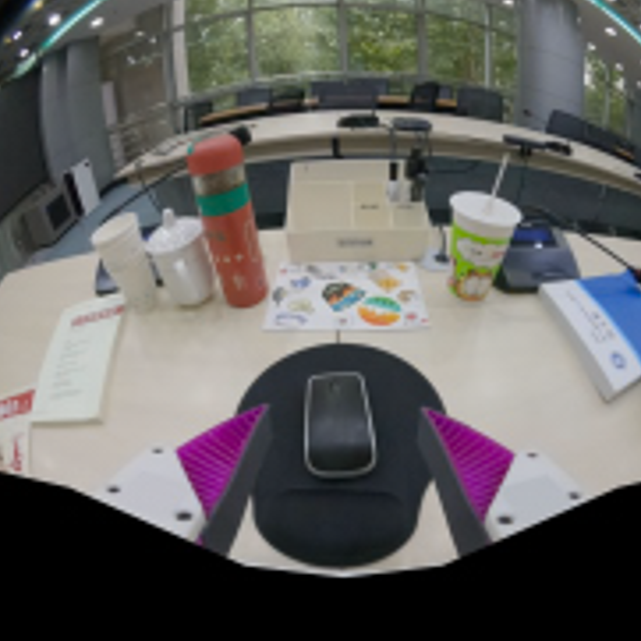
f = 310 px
Input: From this vantage point, how far off is pixel (522, 61) (mm)?
Output: Its depth is about 2139 mm.
Input: What depth does the camera see pixel (447, 185) at (mm)?
Output: About 1687 mm.
Input: depth check: pixel (256, 263) vs pixel (575, 426), which is farther
Output: Pixel (256, 263), I'd say.
Input: closest to cam between pixel (309, 278) and pixel (515, 416)?
Output: Should be pixel (515, 416).
Input: I want to know how far pixel (366, 483) is from the camera. [mm]
Output: Maybe 241 mm.
